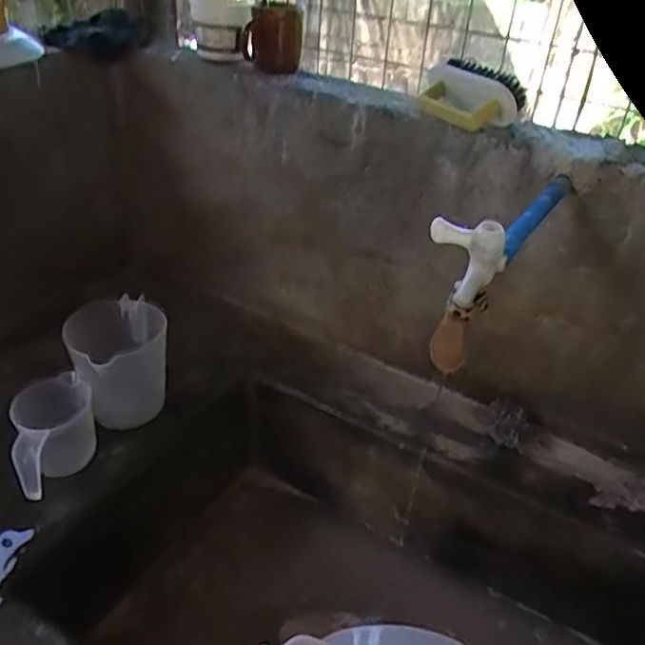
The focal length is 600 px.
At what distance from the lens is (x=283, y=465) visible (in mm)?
997

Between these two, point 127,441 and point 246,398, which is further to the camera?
point 246,398

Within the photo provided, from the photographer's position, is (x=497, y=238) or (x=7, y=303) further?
(x=7, y=303)

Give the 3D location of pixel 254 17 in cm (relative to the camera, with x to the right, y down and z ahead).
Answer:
(-9.6, -43.3, 85.7)

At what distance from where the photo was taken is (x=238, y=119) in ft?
2.951

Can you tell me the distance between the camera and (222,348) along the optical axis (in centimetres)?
103.4

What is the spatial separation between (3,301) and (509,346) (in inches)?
29.56

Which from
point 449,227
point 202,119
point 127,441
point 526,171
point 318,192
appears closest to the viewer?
point 449,227

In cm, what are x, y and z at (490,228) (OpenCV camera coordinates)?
(14.5, -8.1, 52.3)

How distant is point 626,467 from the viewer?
0.811 meters

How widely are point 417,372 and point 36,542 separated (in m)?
0.564

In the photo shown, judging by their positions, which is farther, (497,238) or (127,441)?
(127,441)

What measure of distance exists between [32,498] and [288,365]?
387mm

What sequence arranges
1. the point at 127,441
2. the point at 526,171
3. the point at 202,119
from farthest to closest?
the point at 202,119
the point at 127,441
the point at 526,171

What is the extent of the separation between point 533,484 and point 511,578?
156 mm

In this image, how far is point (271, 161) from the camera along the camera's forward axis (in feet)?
2.942

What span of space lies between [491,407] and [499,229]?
0.389m

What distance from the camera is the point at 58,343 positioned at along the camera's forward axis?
3.021 feet

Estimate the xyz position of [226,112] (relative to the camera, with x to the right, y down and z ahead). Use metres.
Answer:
(-0.144, -0.315, 0.907)

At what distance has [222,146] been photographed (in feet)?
3.111

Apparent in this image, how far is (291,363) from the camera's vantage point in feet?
3.023

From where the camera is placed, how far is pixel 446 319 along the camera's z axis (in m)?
0.549

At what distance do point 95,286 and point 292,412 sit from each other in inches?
15.84
